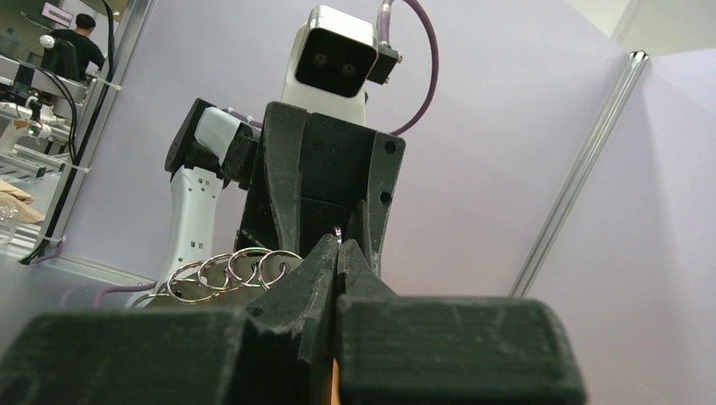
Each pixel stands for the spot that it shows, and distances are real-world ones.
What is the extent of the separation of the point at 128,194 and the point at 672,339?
1.021 meters

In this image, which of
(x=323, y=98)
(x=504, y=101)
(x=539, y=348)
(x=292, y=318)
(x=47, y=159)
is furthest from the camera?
(x=47, y=159)

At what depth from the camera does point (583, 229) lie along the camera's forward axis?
87.3 centimetres

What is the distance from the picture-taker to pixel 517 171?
2.923 feet

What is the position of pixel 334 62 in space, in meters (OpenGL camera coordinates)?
(-0.012, 0.083, -0.217)

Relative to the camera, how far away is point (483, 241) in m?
0.905

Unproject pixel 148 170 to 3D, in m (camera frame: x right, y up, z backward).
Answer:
(-0.384, 0.055, -0.672)

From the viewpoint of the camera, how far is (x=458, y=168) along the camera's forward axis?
84.6cm

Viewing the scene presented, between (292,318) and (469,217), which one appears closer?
(292,318)

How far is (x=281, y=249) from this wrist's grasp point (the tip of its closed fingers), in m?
0.035

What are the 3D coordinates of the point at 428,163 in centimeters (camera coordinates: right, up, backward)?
(16.8, 8.4, -82.3)

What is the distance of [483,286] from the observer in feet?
3.059

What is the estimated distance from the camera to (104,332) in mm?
33

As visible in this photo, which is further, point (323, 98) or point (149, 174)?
point (149, 174)

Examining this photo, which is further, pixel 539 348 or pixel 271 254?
pixel 271 254

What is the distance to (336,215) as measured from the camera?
0.224 metres

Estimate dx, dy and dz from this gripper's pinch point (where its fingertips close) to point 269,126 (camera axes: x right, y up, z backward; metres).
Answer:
(-0.040, 0.057, -0.046)

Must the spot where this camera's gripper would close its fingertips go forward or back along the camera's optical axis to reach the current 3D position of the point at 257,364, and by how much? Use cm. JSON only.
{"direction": "back", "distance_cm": 10.5}

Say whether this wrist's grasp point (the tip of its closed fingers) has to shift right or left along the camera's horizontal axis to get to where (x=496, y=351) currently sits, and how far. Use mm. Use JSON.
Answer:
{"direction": "right", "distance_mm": 18}

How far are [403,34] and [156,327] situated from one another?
0.809 metres

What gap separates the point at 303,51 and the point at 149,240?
2.070ft

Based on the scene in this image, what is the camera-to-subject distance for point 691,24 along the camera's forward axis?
1415 millimetres

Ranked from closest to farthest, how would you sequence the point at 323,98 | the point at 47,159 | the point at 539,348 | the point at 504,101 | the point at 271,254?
the point at 539,348 → the point at 271,254 → the point at 323,98 → the point at 504,101 → the point at 47,159

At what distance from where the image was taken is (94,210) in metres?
0.660

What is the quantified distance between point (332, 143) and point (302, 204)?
0.133ft

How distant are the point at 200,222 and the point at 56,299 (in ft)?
0.919

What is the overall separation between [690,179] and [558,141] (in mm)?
269
